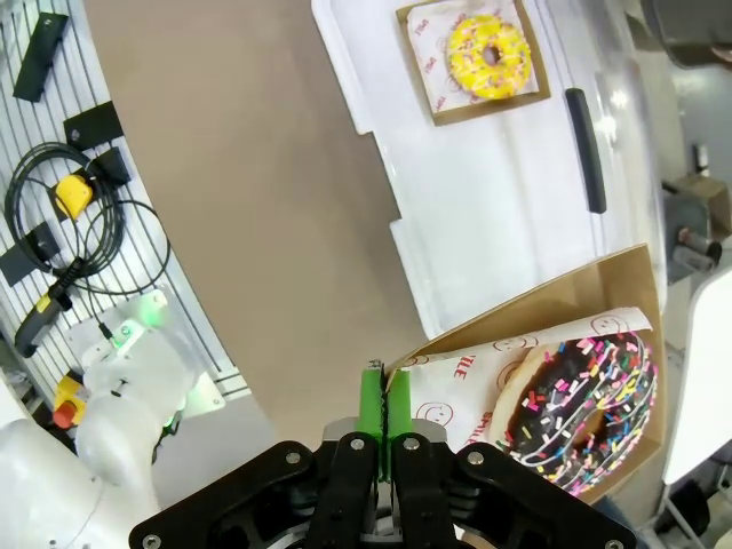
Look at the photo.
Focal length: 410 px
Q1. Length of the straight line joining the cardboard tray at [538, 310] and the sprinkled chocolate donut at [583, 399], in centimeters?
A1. 4.8 cm

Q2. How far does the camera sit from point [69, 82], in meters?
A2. 0.468 m

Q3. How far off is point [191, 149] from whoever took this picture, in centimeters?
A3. 40.8 cm

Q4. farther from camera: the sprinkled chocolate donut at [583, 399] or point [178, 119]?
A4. point [178, 119]

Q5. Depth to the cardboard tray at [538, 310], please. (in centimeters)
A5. 18.5 cm

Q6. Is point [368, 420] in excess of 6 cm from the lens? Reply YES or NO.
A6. YES

